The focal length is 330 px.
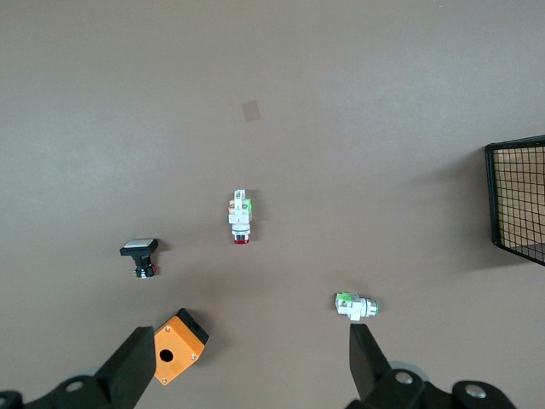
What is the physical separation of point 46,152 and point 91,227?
142mm

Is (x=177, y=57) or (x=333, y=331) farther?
(x=333, y=331)

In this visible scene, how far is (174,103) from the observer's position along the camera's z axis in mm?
511

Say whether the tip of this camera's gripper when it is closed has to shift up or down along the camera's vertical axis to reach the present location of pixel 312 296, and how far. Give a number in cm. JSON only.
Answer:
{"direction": "down", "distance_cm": 8.3}

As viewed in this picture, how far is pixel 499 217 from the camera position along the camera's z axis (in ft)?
1.642

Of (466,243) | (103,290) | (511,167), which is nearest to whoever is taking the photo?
(511,167)

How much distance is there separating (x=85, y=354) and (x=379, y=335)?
1.701ft

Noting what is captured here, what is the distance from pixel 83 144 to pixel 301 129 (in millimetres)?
351

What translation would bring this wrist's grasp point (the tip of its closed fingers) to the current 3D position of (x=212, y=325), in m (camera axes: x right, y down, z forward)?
(-0.097, 0.140, 0.400)

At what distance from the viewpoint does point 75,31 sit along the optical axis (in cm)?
50.3

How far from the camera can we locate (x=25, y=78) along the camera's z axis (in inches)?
20.41

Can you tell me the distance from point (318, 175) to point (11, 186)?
50.8 centimetres

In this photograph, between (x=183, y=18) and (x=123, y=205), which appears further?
(x=123, y=205)

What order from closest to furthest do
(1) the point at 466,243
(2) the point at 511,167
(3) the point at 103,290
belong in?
(2) the point at 511,167
(1) the point at 466,243
(3) the point at 103,290

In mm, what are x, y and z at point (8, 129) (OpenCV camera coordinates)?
(-434, -127, 532)

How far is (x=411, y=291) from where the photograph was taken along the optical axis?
536mm

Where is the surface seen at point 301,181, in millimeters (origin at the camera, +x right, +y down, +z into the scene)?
(40, -42, 518)

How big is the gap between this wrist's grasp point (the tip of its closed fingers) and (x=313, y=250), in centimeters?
37.7

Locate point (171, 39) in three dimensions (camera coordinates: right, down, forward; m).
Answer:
(-0.157, -0.255, 0.497)

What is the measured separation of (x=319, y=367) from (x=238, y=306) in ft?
0.581

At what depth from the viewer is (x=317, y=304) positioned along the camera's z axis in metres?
0.548

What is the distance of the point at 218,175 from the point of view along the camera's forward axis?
0.524 m

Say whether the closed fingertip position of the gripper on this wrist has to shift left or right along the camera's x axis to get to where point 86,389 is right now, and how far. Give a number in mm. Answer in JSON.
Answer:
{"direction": "left", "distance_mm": 48}

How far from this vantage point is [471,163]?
1.642ft

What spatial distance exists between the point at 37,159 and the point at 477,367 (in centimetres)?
80.8

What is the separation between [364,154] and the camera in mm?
507
